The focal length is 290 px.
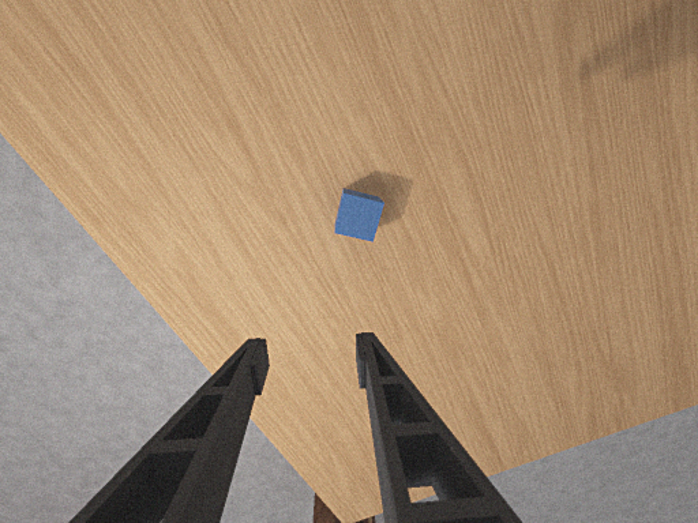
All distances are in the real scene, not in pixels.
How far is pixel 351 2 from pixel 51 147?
38.8cm

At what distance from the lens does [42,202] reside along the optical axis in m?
0.979

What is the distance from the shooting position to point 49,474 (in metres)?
1.460

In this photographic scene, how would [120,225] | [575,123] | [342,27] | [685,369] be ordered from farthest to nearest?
1. [685,369]
2. [120,225]
3. [575,123]
4. [342,27]

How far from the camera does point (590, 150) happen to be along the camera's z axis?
1.203 feet

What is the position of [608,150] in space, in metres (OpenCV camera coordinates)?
(0.333, -0.142, 0.367)

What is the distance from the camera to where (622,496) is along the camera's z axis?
1690 millimetres

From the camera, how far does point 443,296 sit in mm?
436

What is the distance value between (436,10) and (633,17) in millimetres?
220

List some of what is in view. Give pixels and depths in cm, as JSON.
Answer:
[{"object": "cube", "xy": [359, 214], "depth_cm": 33.7}]

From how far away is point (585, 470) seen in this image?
5.225ft

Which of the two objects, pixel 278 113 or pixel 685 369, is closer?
pixel 278 113

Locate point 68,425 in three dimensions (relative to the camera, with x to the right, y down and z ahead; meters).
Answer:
(-1.315, 0.771, 1.346)

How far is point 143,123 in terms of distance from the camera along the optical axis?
33.8cm

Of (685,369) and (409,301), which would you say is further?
(685,369)

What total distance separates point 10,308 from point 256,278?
1.390 m

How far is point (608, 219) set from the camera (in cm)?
40.1

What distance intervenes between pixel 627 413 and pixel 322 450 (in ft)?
1.906
